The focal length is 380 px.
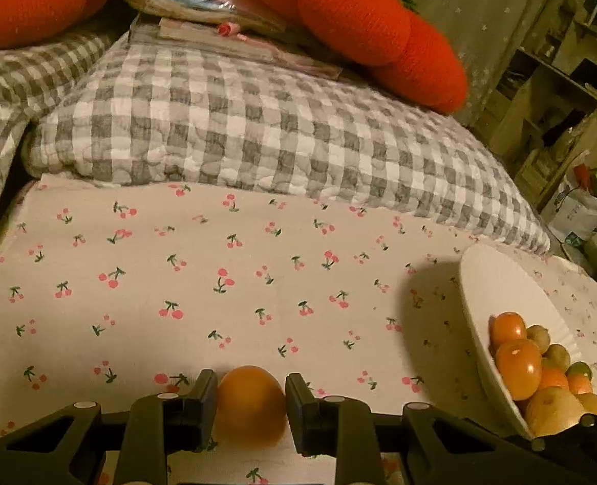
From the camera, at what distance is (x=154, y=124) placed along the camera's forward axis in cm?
26.3

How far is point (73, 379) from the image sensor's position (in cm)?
15.8

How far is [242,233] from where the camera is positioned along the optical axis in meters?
0.268

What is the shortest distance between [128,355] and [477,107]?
2.437m

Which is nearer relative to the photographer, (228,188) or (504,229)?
(228,188)

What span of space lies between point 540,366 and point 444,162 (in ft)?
0.785

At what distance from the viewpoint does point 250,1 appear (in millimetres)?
431

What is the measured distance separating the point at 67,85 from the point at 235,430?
1.238 ft

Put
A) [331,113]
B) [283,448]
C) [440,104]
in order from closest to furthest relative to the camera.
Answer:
[283,448], [331,113], [440,104]

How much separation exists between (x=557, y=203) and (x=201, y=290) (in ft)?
6.209

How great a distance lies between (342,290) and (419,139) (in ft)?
0.662

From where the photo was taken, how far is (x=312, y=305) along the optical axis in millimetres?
249

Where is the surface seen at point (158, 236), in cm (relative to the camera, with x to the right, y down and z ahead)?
(-9.2, -0.5, 24.2)

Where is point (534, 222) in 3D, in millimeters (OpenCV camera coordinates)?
(319, -37, 443)

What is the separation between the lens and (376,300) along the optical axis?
10.78 inches

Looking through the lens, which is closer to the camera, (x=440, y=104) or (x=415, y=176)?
(x=415, y=176)

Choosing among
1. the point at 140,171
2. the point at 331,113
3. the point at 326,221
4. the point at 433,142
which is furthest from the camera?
the point at 433,142

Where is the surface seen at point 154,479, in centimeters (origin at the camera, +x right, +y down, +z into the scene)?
(-2.6, 4.3, 5.7)

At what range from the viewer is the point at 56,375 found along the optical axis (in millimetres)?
156

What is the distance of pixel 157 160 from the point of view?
0.275 metres

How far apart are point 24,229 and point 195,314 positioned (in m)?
0.136

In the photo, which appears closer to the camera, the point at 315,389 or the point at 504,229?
the point at 315,389

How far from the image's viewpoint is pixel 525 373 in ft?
0.629
